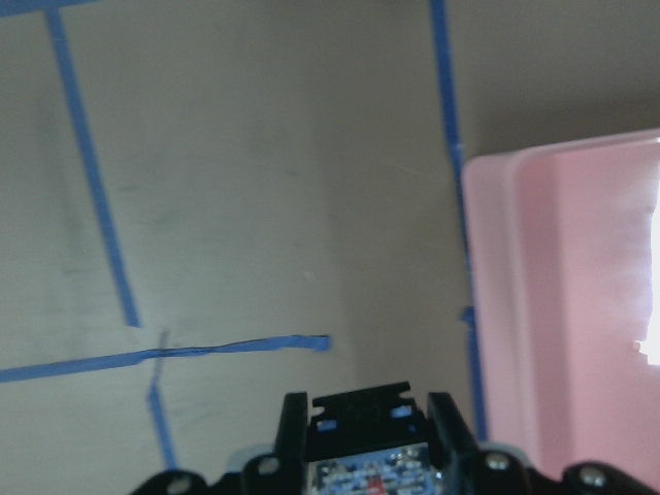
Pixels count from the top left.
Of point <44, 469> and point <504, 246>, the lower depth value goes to point <504, 246>.
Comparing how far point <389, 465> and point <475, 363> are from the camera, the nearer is point <389, 465>.
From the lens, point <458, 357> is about 347mm away.
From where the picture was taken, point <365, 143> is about 311mm away.
